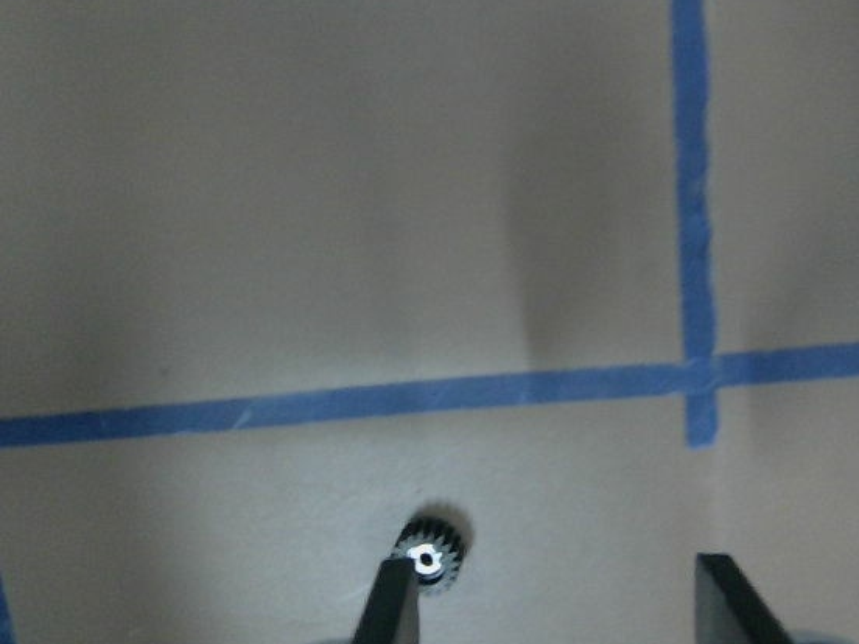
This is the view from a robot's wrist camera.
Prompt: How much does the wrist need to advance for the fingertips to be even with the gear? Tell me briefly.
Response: Close to 70 mm.

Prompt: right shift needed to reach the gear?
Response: No

